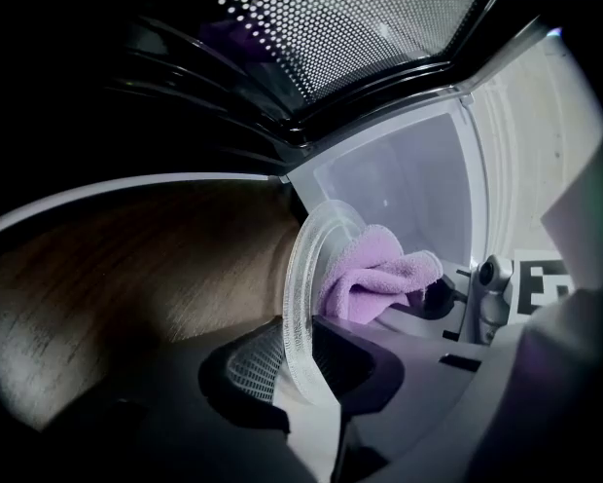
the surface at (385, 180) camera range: 0.361m
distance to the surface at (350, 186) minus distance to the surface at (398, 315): 0.305m
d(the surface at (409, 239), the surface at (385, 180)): 0.182m
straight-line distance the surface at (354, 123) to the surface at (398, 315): 0.154m
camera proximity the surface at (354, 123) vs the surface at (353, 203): the surface at (354, 123)
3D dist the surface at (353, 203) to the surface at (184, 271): 0.434m
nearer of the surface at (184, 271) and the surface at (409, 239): the surface at (184, 271)
